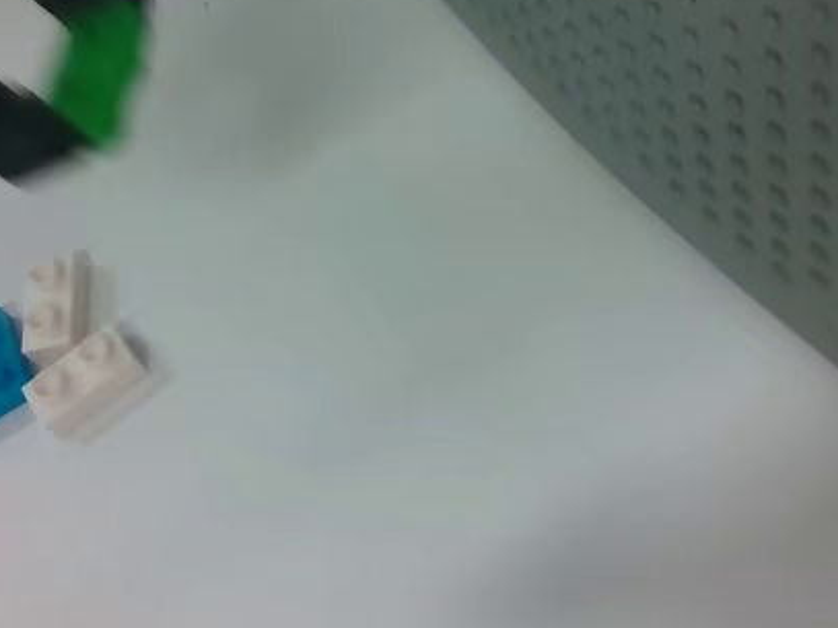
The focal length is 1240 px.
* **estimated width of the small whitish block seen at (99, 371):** 1.8cm
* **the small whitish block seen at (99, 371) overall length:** 3.1cm
